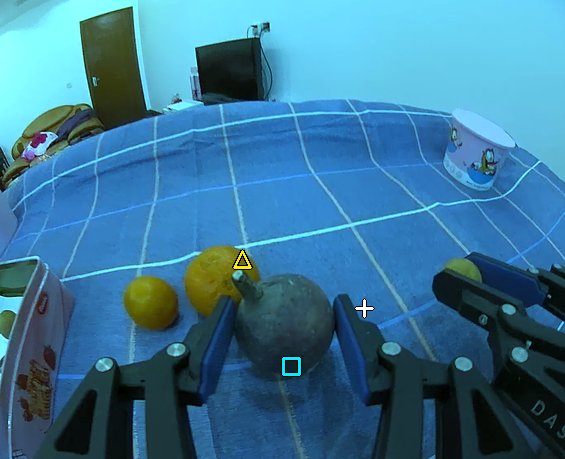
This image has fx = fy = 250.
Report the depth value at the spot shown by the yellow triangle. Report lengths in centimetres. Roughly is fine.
About 15 centimeters.
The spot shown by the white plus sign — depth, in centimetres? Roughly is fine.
About 15 centimeters.
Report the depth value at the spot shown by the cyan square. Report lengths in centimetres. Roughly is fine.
About 10 centimeters.
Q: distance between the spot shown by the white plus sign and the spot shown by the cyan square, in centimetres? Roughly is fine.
About 7 centimeters.
